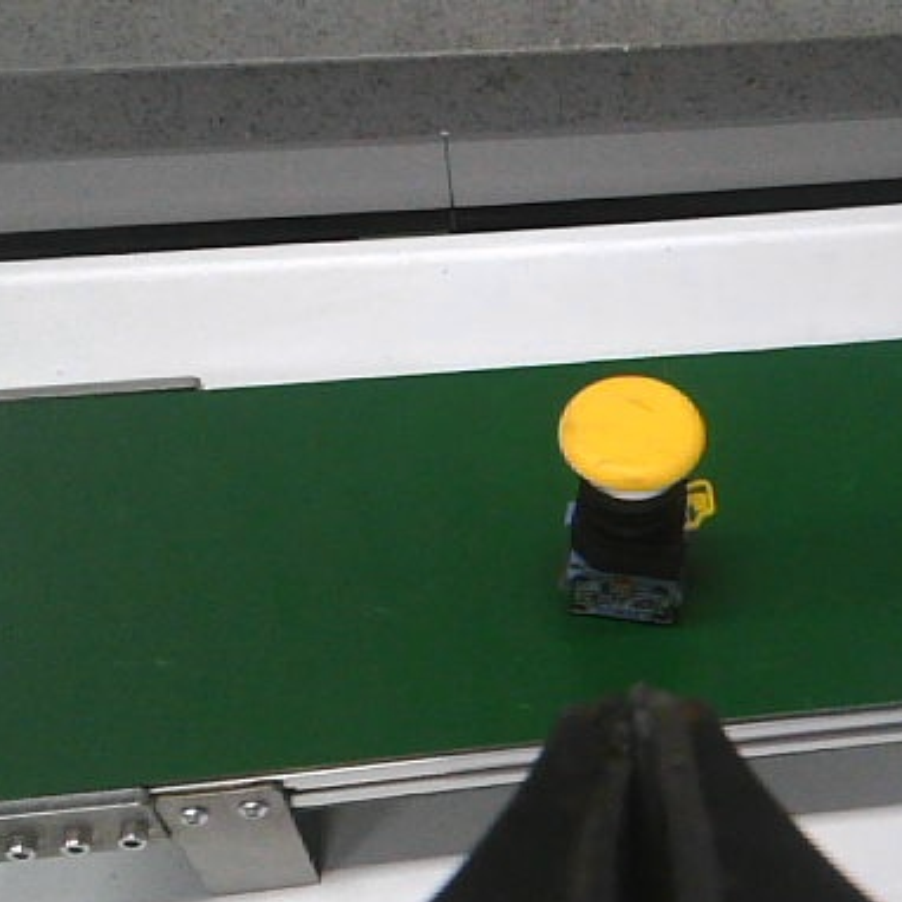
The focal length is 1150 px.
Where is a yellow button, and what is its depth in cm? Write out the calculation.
Position in the image: (631, 430)
Endpoints: (560, 433), (704, 433)
Apparent span = 704 − 560 = 144 px
Real span ≈ 3.7 cm
Distance from the camera = focal length × real span / apparent span = 1150 × 3.7 / 144 = 29.5 cm
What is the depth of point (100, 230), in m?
0.540
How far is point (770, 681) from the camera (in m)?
0.333
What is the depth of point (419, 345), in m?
0.509
